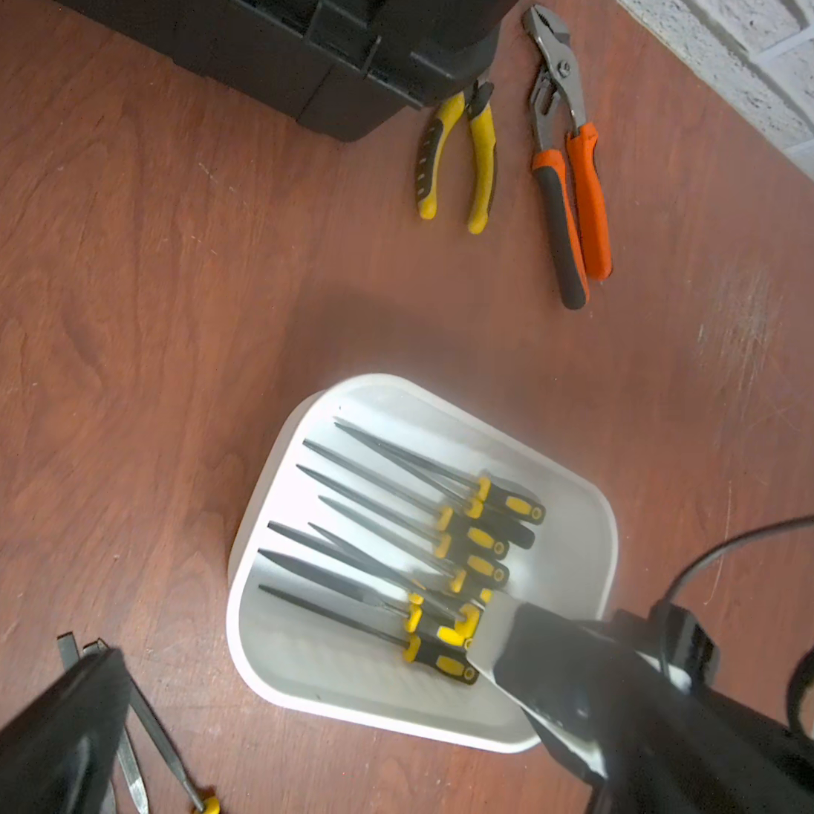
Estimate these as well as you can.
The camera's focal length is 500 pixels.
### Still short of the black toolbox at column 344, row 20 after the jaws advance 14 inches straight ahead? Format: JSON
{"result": false}

